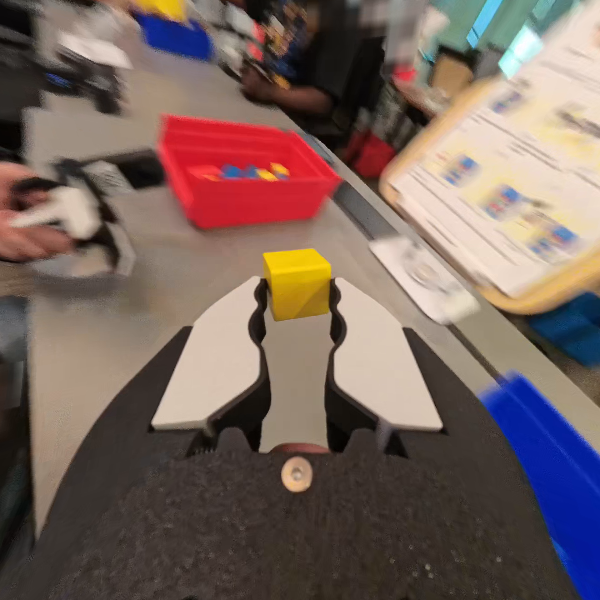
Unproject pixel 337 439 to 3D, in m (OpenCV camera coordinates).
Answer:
(0.045, 0.168, 0.303)

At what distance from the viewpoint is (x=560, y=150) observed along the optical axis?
34.3 cm

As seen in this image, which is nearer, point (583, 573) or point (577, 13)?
point (583, 573)

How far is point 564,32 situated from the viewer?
0.361 meters

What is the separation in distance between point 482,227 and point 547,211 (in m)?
0.072

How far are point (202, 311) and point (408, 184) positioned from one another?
1.362ft

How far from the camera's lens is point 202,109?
82.5cm

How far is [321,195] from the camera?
51.6 cm

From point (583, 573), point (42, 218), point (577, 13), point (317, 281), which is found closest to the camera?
point (317, 281)

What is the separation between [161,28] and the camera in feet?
3.515

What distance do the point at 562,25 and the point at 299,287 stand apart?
595 mm

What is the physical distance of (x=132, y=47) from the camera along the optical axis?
1.010 metres

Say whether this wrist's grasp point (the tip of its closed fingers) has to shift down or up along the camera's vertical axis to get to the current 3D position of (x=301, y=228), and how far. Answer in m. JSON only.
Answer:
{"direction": "up", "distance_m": 0.144}

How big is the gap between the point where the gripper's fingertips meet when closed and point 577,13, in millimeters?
598

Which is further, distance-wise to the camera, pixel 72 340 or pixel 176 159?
pixel 176 159

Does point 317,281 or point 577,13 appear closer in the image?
point 317,281

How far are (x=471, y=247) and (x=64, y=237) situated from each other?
20.80 inches

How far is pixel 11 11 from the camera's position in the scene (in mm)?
952

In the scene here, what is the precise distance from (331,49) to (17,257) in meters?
1.316

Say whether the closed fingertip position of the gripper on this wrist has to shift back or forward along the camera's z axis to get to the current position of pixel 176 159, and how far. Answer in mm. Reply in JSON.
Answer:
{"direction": "forward", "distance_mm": 368}

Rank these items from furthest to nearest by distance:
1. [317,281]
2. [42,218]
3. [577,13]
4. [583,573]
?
[577,13], [583,573], [42,218], [317,281]

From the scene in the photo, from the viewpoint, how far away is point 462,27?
4.510 metres

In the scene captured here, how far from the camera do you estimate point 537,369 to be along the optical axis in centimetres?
48.1

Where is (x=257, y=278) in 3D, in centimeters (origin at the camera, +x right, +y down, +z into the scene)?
(-2.1, -1.0, 12.3)

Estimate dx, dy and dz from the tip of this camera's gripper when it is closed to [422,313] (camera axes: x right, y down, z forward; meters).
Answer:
(0.236, 0.036, 0.342)

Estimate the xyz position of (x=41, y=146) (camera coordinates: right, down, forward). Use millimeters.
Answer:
(-480, -285, 468)

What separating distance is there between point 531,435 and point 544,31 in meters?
6.333
